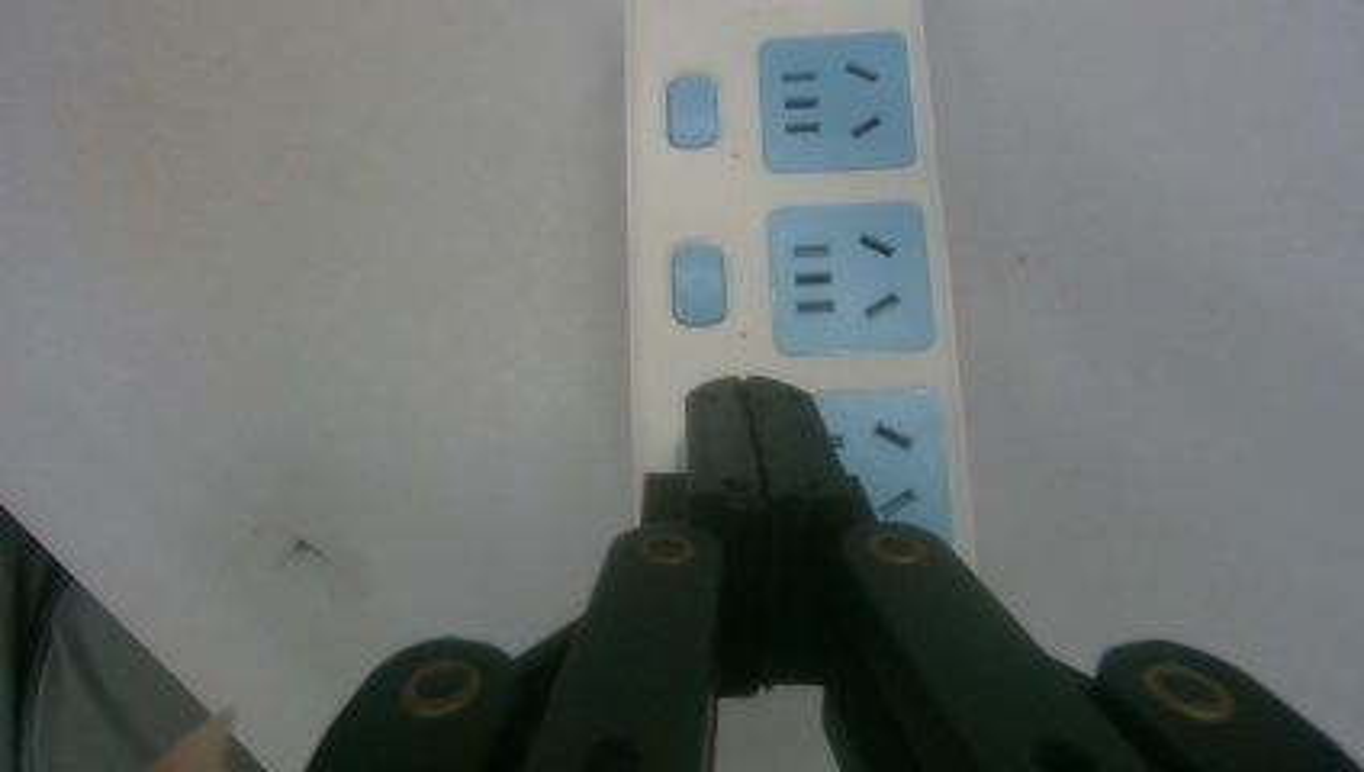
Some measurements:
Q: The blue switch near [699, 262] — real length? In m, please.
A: 0.018 m.
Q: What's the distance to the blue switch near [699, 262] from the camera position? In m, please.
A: 0.154 m.
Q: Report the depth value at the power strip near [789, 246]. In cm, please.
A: 15.3 cm.
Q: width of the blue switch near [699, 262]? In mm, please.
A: 11 mm.
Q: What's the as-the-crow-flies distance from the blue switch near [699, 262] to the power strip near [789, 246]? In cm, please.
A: 2.0 cm.
